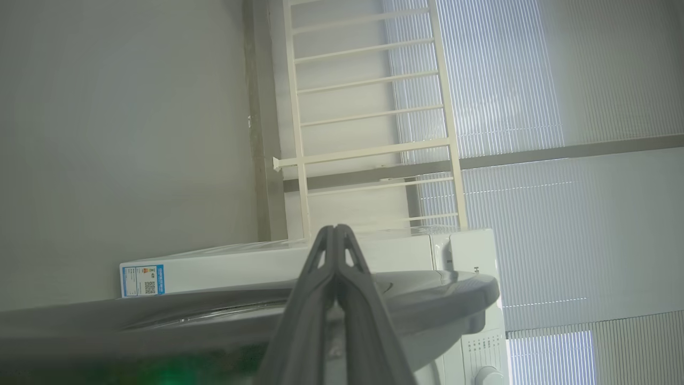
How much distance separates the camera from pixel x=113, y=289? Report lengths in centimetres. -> Approximately 51.9 centimetres.
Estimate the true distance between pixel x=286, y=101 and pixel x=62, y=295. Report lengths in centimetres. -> Approximately 113.8 centimetres.
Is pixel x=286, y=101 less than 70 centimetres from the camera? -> Nope.
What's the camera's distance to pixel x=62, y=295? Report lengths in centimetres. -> Approximately 43.0 centimetres.
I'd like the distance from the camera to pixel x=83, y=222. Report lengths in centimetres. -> Approximately 48.1 centimetres.
